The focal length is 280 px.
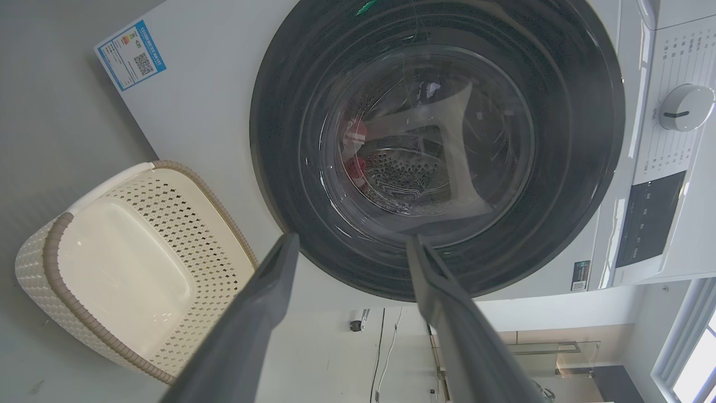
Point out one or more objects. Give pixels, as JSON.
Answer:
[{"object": "door", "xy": [559, 196]}, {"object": "dial", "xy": [685, 106]}]

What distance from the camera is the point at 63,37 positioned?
0.339m
